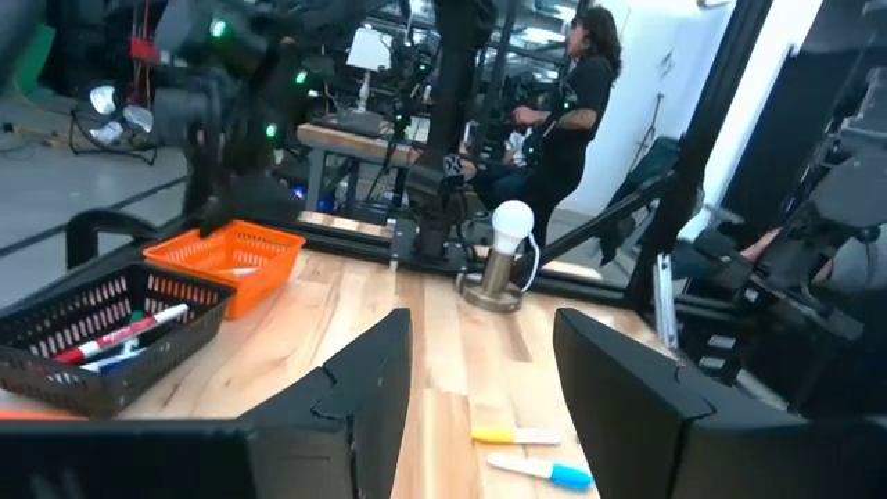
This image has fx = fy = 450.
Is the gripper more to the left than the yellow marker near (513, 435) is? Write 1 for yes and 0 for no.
1
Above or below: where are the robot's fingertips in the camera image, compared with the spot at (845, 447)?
above
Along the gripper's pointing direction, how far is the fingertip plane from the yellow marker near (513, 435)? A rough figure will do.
about 0.23m
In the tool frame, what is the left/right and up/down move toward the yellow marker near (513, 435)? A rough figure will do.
0.05m right and 0.24m down
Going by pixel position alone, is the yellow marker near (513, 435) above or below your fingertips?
below
